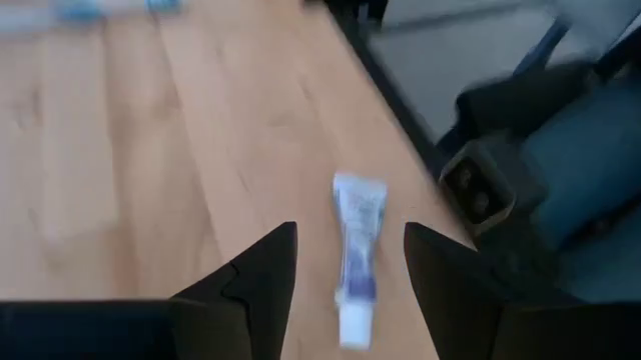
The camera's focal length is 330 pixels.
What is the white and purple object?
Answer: It is a small squeeze tube with a white cap.
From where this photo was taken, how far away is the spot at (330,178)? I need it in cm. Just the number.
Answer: 22.3
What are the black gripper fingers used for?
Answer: They are used for grasping and holding objects.
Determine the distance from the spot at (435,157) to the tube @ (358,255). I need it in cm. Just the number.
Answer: 10.2
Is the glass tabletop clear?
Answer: No, the tabletop is wooden, not glass.
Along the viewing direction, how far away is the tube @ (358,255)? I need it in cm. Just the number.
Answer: 17.9
